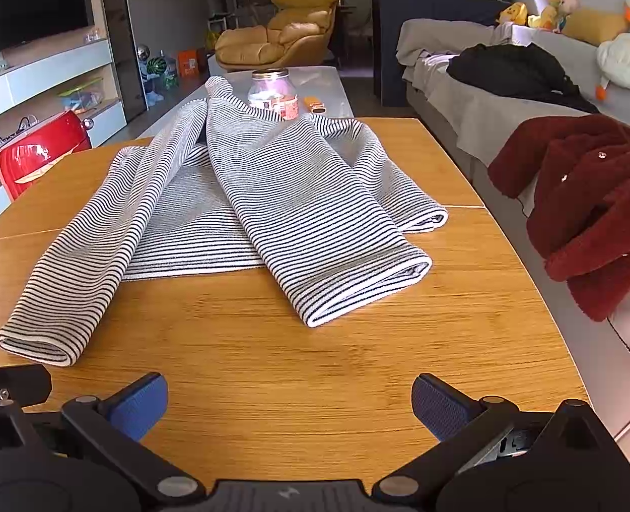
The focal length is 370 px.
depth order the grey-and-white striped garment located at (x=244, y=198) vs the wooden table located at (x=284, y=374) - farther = The grey-and-white striped garment
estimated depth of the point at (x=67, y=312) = 207 mm
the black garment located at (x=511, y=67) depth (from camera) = 1123 mm
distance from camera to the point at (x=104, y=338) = 209 mm
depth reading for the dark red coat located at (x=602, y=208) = 481 mm
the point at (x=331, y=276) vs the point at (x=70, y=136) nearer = The point at (x=331, y=276)
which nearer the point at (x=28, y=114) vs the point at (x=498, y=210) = The point at (x=498, y=210)
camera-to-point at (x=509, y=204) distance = 1014 mm
